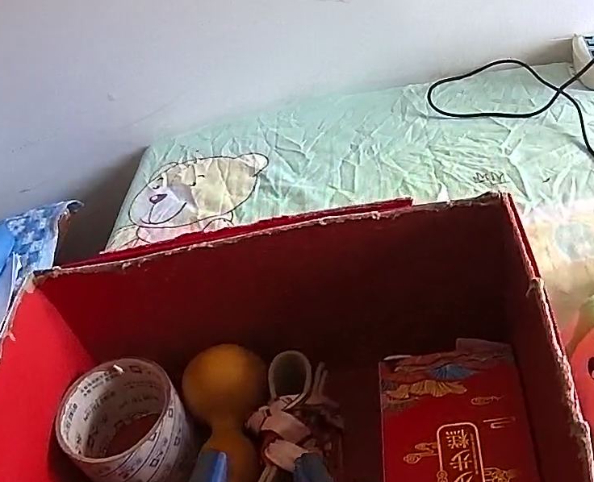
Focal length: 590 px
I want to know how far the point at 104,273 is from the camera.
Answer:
The point at 104,273 sits about 362 mm away.
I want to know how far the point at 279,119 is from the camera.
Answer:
The point at 279,119 sits about 737 mm away.
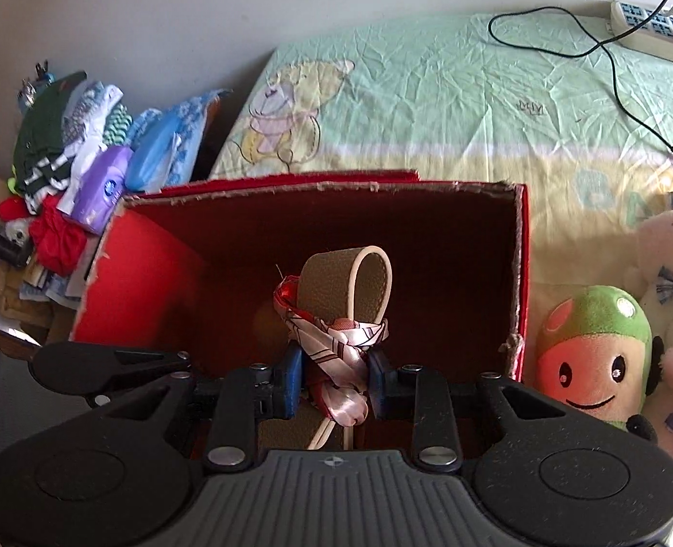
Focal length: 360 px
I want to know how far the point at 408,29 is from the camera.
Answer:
The point at 408,29 sits about 433 mm away.
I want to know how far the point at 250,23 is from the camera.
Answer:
The point at 250,23 sits about 500 mm away.
